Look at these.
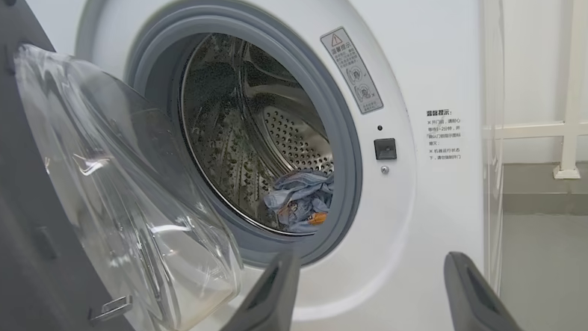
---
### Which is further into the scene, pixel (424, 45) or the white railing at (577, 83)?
The white railing at (577, 83).

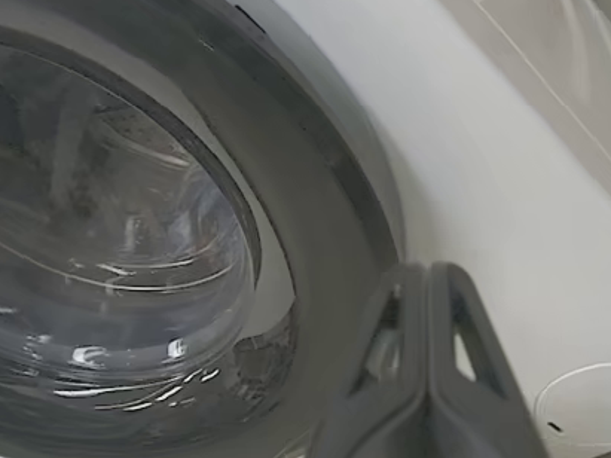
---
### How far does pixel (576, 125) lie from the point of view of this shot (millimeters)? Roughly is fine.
405 mm.

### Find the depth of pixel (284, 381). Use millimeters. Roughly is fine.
479 mm.

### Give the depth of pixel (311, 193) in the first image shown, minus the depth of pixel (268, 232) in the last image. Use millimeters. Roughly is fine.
173 mm.

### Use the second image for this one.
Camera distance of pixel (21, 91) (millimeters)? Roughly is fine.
451 mm.

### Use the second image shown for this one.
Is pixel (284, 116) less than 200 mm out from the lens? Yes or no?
No.

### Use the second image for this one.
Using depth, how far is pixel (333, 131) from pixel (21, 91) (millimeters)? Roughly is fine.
214 mm.

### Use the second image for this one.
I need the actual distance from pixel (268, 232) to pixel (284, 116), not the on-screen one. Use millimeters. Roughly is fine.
80 mm.

